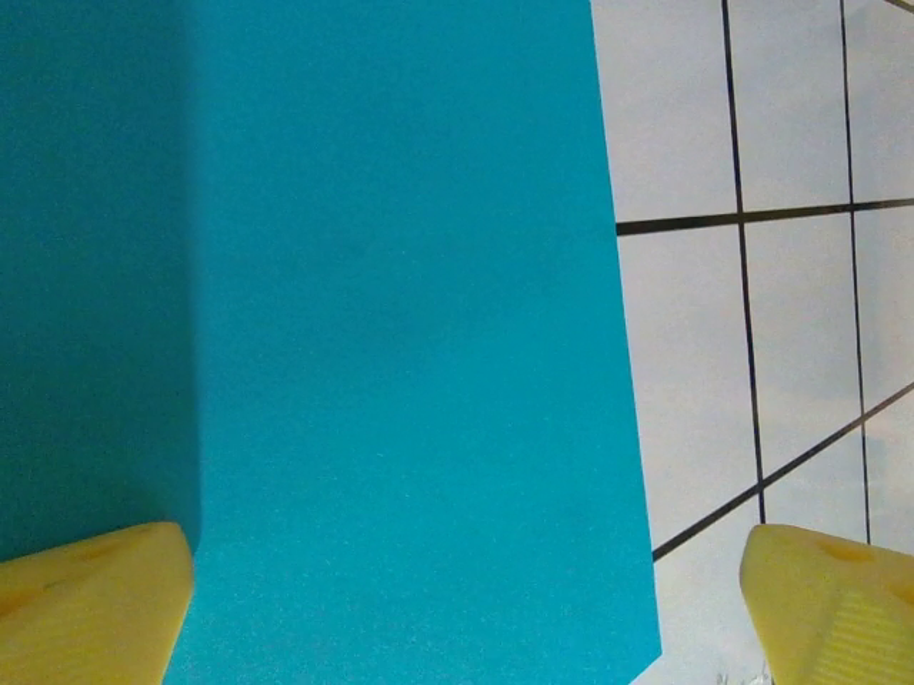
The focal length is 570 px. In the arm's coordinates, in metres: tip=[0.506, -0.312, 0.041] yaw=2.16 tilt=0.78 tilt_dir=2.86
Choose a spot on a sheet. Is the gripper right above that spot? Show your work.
Sheet: pixel (400, 343)
Going straight down, the gripper lands at: (376, 511)
Error right in the picture ≈ 0.005 m
Error up in the picture ≈ 0.035 m
Picture right, in the arm's axes = (cos(yaw), sin(yaw)) = (cos(2.16), sin(2.16)) = (-0.556, 0.831)
Picture up, in the arm's axes = (-sin(yaw), cos(yaw)) = (-0.831, -0.556)
Move = error right * picture right + error up * picture up = 0.005 * (-0.556, 0.831) + 0.035 * (-0.831, -0.556) = (-0.032, -0.015) m
New position = tip + move = (0.506, -0.312) + (-0.032, -0.015) = (0.474, -0.327) m
Distance to move = sqrt((-0.032)^2 + (-0.015)^2) = 0.035 m
Lined up (within 0.02 m)? 0.035 >= 0.02, so no
